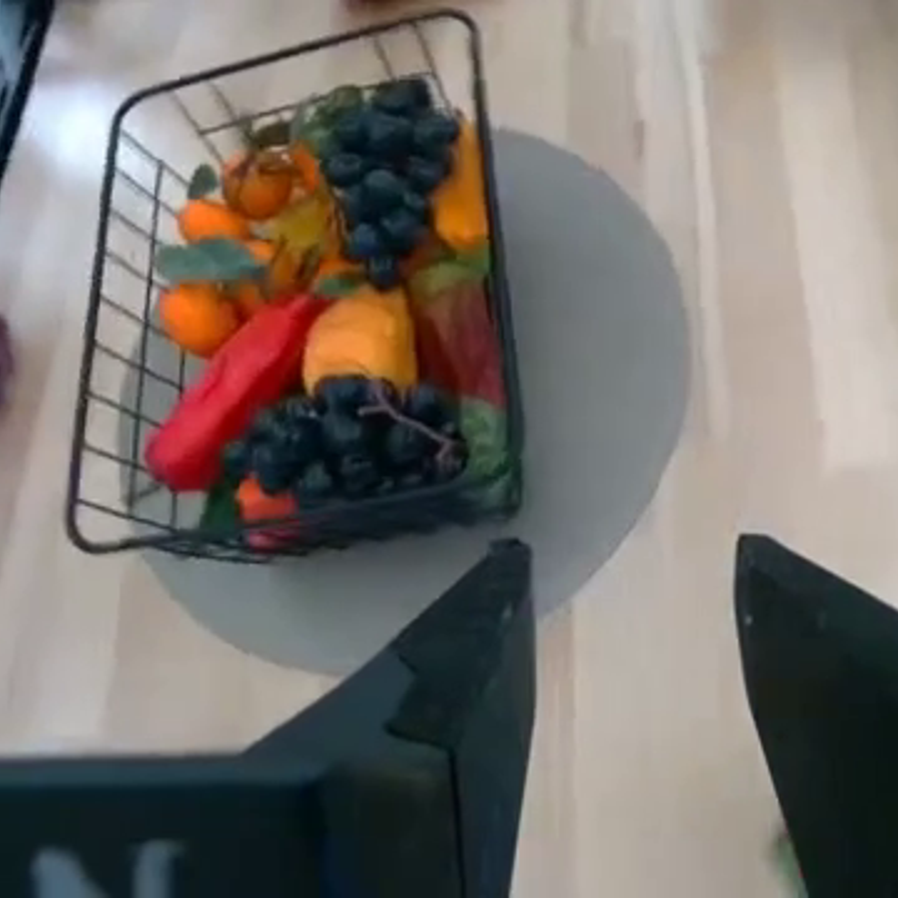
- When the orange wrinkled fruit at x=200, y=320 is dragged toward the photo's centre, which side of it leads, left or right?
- Right
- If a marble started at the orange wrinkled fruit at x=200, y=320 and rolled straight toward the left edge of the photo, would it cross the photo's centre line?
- No
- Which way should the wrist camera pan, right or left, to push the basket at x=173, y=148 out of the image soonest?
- Right
